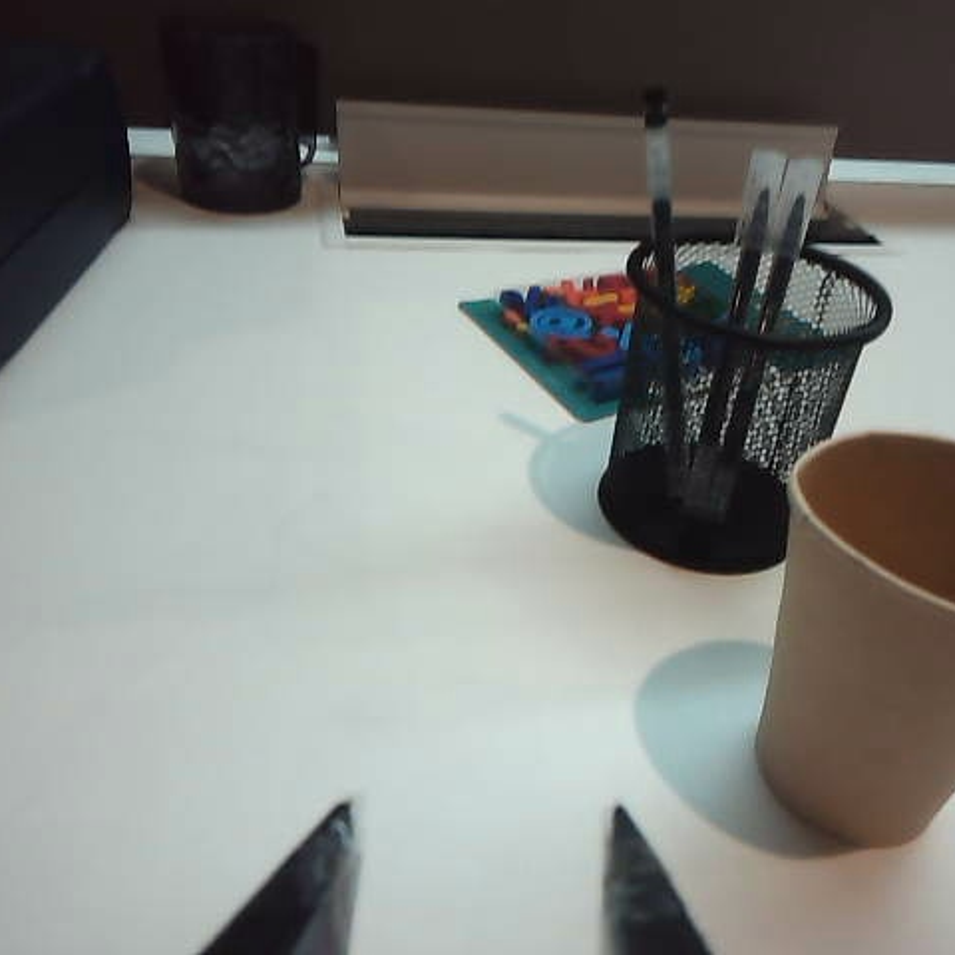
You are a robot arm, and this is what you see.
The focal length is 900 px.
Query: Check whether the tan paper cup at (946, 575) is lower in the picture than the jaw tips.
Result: no
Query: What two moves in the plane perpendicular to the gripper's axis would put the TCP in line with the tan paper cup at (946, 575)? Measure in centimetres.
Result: 11.4 cm right, 6.8 cm down
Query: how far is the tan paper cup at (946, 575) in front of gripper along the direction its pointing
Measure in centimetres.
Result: 14.7 cm
